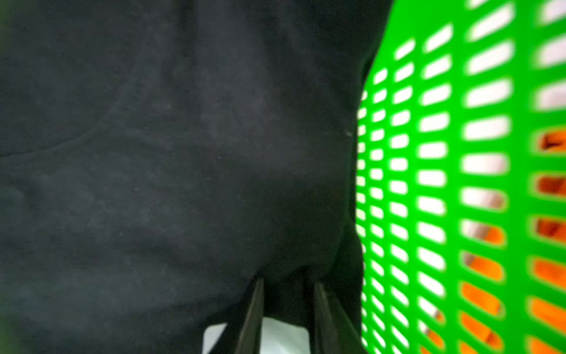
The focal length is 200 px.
How far do the fingertips need to slide left or right to match up with the black t-shirt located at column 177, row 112? -> 45 millimetres left
What depth does the camera see the black t-shirt at? -> 82 millimetres
